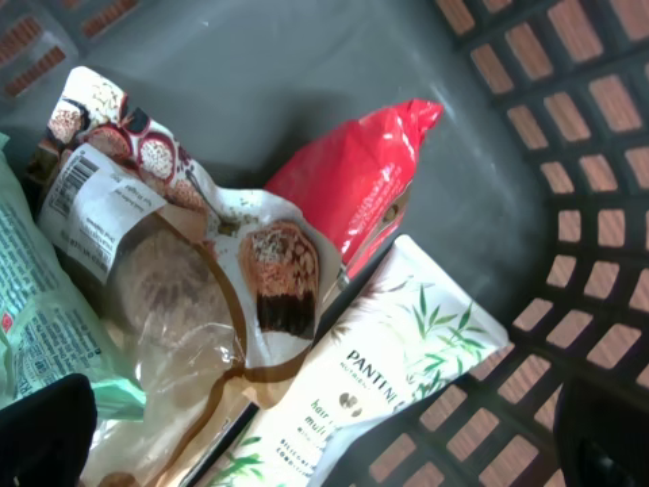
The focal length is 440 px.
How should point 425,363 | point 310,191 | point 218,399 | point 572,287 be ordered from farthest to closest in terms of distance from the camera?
point 572,287, point 425,363, point 310,191, point 218,399

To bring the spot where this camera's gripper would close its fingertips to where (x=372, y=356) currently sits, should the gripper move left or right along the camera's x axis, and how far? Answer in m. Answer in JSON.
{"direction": "right", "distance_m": 0.024}

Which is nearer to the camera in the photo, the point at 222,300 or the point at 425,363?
the point at 222,300

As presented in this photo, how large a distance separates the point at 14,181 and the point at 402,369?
174mm

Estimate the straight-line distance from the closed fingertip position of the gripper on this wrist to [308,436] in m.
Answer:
0.106

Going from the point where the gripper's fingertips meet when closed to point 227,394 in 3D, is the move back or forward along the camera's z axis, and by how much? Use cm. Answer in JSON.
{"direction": "forward", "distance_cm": 4.5}

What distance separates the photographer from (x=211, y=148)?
20.5 cm

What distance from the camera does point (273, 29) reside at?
0.206 metres

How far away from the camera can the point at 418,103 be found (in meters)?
0.155

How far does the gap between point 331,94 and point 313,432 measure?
0.518ft

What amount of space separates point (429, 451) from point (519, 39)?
0.191 m

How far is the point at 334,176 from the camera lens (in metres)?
0.158

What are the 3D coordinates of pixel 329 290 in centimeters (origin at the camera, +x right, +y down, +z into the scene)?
(0.2, 1.6, 14.7)

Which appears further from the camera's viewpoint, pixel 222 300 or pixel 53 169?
pixel 53 169

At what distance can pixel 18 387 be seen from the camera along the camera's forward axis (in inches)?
4.96

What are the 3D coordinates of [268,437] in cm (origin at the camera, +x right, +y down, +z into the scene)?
(-2.4, 8.4, 18.8)

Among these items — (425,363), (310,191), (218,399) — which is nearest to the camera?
(218,399)

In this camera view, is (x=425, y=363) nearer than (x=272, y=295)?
No

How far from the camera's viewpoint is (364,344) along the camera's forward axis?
0.203 metres

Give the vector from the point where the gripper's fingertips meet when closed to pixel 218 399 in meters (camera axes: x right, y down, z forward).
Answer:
(-0.031, 0.016, 0.043)

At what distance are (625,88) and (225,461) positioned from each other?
22.3 centimetres

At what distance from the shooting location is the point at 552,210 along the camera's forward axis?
0.241 metres

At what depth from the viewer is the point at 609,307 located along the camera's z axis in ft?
0.674

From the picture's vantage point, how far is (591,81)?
0.178 metres

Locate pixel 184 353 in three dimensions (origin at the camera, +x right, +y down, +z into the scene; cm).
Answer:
(-4.4, 3.5, 13.8)

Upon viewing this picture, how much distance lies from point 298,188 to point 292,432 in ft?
0.342

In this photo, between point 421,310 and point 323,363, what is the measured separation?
0.055 meters
